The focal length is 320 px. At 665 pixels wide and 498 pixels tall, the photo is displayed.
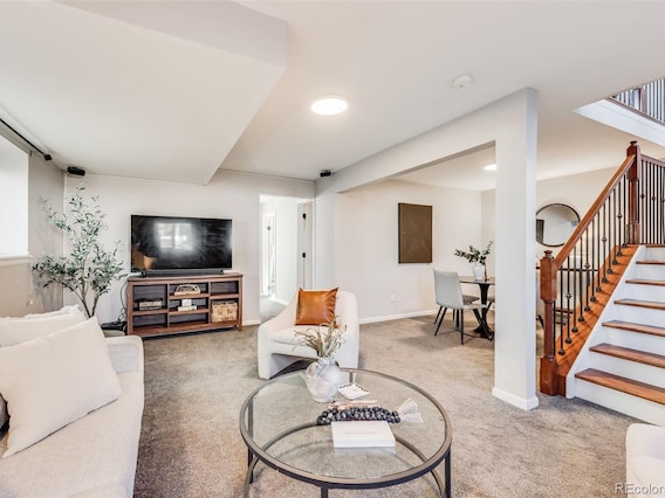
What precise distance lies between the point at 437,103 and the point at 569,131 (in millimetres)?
1634

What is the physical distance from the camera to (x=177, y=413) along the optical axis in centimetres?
212

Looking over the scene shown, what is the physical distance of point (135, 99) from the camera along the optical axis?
6.25 ft

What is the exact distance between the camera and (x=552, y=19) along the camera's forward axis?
1688mm

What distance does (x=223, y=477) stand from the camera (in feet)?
5.09

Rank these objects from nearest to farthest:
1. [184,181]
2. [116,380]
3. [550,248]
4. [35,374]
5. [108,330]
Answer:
[35,374] < [116,380] < [108,330] < [184,181] < [550,248]

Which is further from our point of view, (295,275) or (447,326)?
(295,275)

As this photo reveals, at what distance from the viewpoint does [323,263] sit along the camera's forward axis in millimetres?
4991

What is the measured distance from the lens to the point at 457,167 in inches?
178

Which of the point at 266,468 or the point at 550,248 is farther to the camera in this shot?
the point at 550,248

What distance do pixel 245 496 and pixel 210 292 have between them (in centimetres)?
309

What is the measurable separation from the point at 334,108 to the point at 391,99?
0.45 metres

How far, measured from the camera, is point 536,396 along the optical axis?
247cm

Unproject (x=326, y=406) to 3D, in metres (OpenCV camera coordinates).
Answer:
(-0.04, 0.79, 1.60)

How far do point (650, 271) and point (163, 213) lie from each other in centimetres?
535

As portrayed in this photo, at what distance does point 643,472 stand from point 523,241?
5.09 feet

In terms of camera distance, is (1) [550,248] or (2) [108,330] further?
(1) [550,248]

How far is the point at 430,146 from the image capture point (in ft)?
10.3

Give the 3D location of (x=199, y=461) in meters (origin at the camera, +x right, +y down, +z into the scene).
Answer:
(-0.71, 1.13, 1.66)

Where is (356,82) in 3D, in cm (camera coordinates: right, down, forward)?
(16, -116, 223)

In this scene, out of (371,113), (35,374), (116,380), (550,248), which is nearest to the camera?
(35,374)

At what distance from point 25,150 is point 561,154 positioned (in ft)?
18.3

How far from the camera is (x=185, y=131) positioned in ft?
7.98
